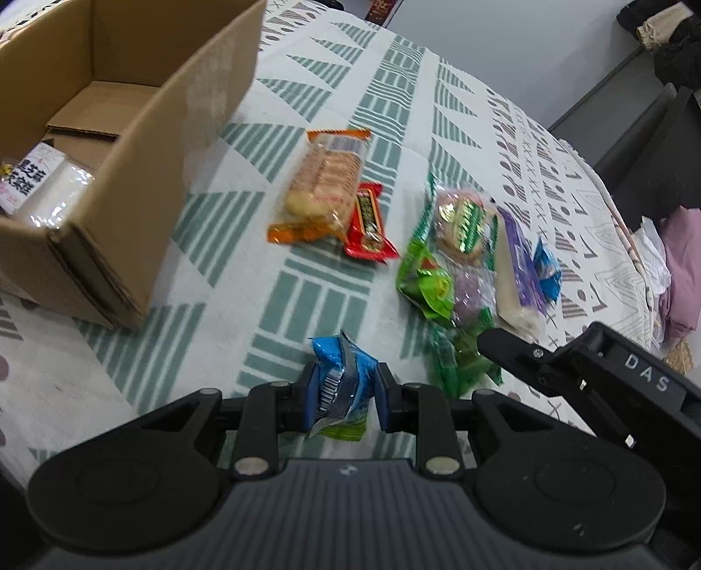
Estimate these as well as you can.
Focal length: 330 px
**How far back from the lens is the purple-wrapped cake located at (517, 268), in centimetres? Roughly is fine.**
22

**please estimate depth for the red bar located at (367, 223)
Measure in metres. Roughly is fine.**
0.20

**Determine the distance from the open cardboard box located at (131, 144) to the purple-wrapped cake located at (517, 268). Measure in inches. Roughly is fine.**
10

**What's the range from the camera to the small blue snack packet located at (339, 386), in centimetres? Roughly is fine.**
13

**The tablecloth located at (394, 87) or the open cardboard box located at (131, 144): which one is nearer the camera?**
open cardboard box

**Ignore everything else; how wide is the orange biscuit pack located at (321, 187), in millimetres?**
41

